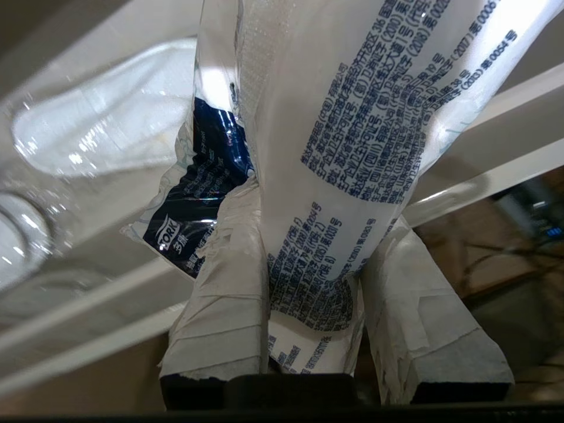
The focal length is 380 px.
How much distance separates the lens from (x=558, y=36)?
277 mm

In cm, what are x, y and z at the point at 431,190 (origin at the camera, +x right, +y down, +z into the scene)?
(9.9, -1.4, 25.4)

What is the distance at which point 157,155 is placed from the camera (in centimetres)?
41.4

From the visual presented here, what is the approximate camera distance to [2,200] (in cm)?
45.0

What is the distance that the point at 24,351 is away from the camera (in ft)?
1.181

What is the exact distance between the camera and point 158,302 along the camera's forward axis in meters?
0.318

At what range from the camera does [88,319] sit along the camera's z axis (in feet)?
1.130

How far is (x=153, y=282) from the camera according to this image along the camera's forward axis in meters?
0.334

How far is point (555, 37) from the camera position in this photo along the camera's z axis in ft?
0.910

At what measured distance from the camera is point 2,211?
0.451m
